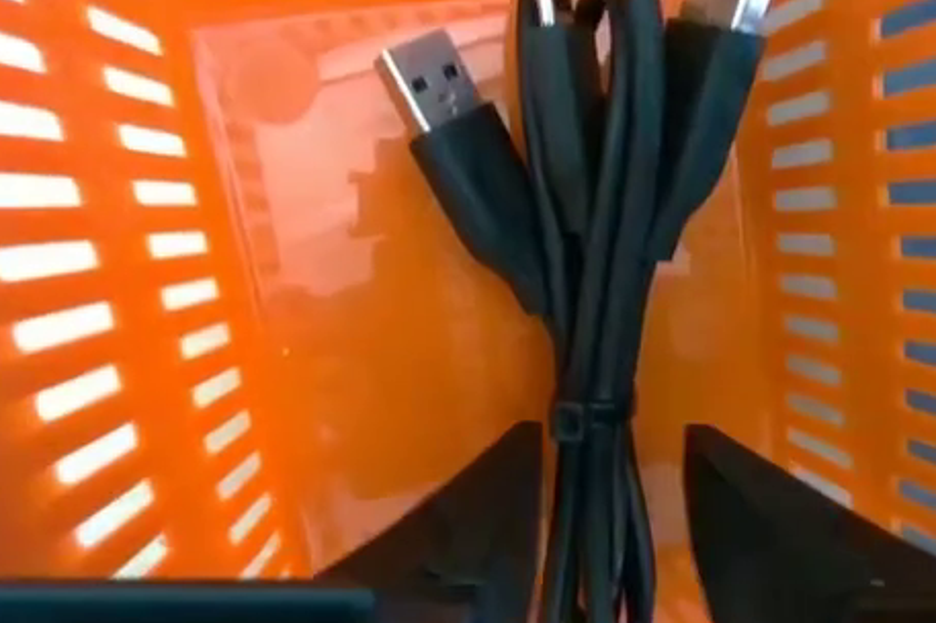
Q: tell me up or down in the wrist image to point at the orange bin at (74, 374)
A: up
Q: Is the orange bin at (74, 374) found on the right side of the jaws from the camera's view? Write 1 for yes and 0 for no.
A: 0
